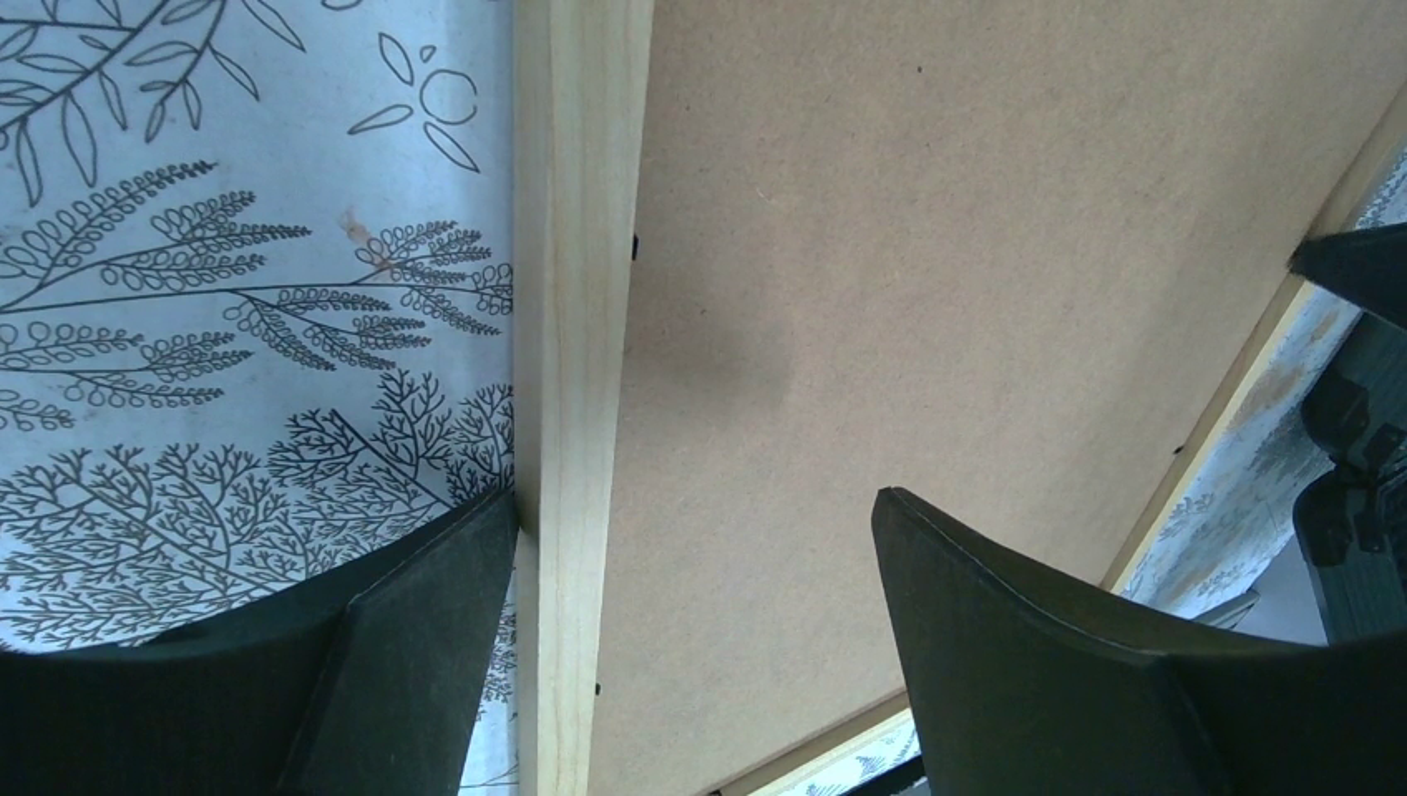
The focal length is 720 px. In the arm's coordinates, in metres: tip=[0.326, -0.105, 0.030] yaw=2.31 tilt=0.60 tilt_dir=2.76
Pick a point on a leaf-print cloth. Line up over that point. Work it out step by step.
Leaf-print cloth: at (256, 150)
Where the gripper would land: (662, 456)
Error right in the picture ≈ -0.057 m
Error up in the picture ≈ 0.075 m
Picture right, in the arm's axes = (cos(yaw), sin(yaw)) = (cos(2.31), sin(2.31)) = (-0.674, 0.739)
Picture up, in the arm's axes = (-sin(yaw), cos(yaw)) = (-0.739, -0.674)
Move = error right × picture right + error up × picture up = -0.057 × (-0.674, 0.739) + 0.075 × (-0.739, -0.674) = (-0.017, -0.093) m
Goal = tip + move = (0.326, -0.105) + (-0.017, -0.093) = (0.309, -0.198) m
Distance to move = √((-0.017)² + (-0.093)²) = 0.095 m
Lined up before the move (within 0.02 m)? 0.095 ≥ 0.02, so no
